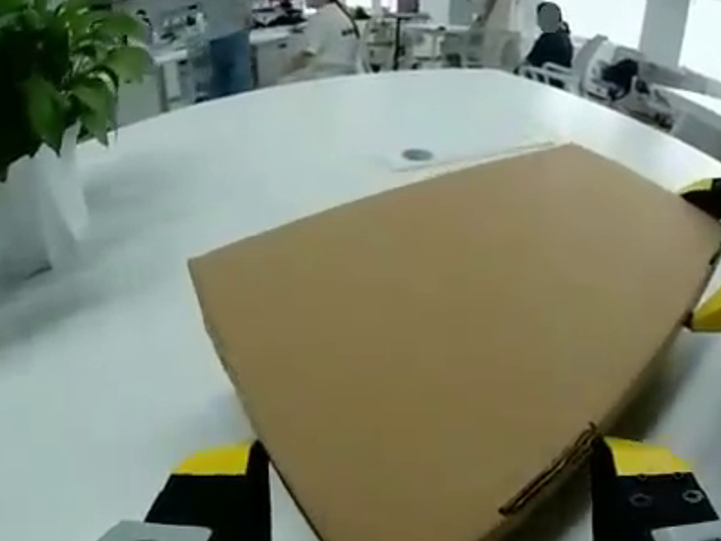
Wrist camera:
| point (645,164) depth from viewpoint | 48.3 centimeters |
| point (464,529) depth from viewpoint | 7.3 centimeters |
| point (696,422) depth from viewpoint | 16.1 centimeters |
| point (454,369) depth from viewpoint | 10.9 centimeters |
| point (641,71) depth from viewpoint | 339.1 centimeters |
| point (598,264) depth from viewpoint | 14.4 centimeters |
